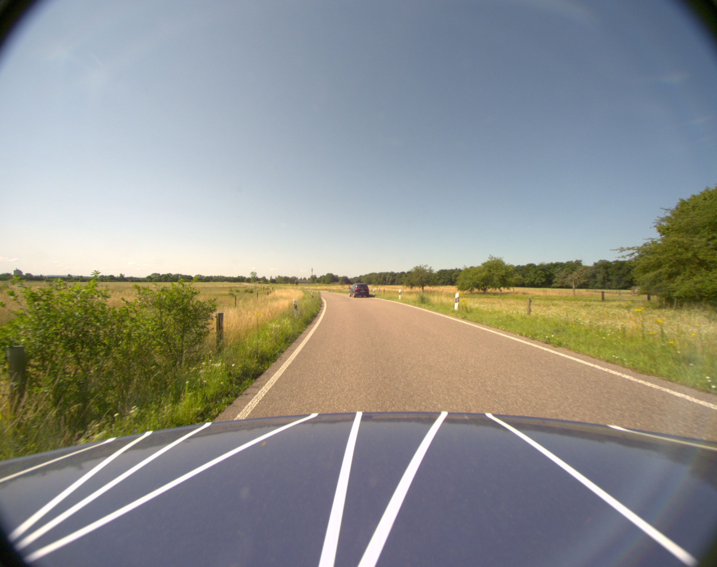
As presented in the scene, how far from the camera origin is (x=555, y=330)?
7386mm

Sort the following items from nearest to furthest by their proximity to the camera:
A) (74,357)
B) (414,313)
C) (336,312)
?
(74,357) < (414,313) < (336,312)

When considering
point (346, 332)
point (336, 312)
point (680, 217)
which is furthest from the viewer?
point (680, 217)

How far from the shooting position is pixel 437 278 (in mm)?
59510

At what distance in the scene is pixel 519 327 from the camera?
27.3ft

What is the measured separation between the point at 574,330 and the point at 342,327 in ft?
23.9

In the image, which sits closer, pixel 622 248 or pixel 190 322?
pixel 190 322

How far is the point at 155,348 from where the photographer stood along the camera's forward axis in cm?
414

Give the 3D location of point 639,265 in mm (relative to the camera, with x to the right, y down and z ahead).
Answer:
(25801, -1934, 23261)

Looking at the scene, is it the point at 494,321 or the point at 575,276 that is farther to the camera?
the point at 575,276

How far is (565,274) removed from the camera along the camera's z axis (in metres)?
43.2

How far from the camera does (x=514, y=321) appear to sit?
30.9 ft

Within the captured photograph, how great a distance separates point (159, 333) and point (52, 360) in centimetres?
132

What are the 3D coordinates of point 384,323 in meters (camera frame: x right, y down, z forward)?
(0.99, 1.52, 10.22)

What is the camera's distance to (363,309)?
15.9m

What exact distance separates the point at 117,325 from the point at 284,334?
13.7 ft

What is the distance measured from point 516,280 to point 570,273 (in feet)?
25.7

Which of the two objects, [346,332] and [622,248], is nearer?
[346,332]

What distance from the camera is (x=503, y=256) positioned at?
160 ft

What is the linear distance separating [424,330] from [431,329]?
0.46 m

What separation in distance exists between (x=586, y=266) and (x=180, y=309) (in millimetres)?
55289

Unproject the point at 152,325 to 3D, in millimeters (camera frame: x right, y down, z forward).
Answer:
(-3964, 747, 4800)

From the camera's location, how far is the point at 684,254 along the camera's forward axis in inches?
805
